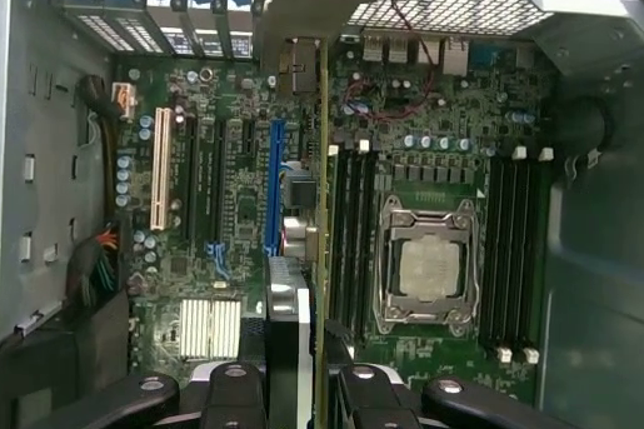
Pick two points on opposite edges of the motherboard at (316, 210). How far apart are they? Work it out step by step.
Physical size ≈ 31.7 cm
Edges: (116, 198), (544, 224)
Apparent size = √((544 − 116)² + (224 − 198)²) = 429 px
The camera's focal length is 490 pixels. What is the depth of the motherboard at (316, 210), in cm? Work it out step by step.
Distance from the camera = focal length × physical size ÷ apparent size = 490 × 31.7 ÷ 429 = 36.2 cm
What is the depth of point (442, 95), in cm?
36.2
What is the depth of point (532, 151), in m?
0.354
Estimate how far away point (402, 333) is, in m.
0.366
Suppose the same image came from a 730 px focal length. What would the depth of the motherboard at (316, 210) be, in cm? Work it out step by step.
Distance from the camera = focal length × physical size ÷ apparent size = 730 × 31.7 ÷ 429 = 53.9 cm
